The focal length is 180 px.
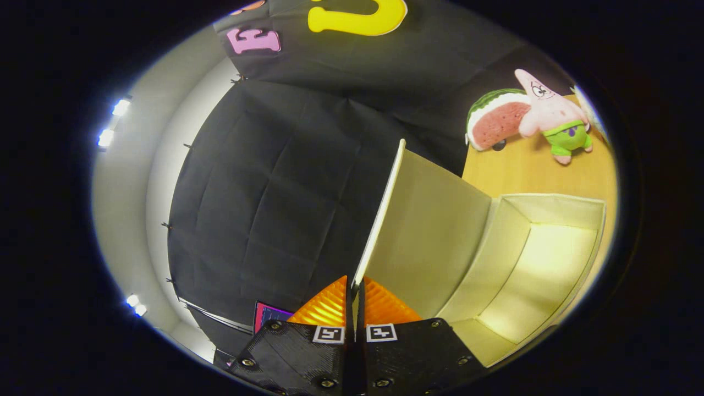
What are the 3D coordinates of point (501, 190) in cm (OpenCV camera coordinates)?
(38.4, -4.7, 36.7)

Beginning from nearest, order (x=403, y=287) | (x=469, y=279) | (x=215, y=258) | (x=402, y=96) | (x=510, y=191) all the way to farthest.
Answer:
(x=403, y=287)
(x=469, y=279)
(x=510, y=191)
(x=402, y=96)
(x=215, y=258)

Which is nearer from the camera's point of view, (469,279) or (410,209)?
(410,209)

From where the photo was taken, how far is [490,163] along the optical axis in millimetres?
429

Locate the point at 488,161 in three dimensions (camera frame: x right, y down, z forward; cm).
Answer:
(41.0, -15.6, 44.3)

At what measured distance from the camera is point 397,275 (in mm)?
177

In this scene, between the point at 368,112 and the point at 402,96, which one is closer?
the point at 402,96

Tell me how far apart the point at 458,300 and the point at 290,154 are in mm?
890

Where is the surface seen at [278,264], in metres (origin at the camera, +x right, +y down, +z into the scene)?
(-0.387, 0.333, 0.786)

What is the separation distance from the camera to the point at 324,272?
827mm

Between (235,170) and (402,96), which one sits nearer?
(402,96)

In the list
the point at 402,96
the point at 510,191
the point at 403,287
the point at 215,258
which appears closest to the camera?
the point at 403,287

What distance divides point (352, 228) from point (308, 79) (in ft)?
3.067

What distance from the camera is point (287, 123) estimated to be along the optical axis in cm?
80.5

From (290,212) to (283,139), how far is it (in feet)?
1.383

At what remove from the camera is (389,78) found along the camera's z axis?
53.3 cm

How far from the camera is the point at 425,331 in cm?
5.9

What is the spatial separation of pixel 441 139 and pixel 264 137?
3.108ft

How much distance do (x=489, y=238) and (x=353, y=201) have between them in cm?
69.4

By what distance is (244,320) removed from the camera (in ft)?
2.326

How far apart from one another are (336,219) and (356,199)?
0.144 m

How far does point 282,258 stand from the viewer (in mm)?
791

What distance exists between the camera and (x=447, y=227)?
194 mm
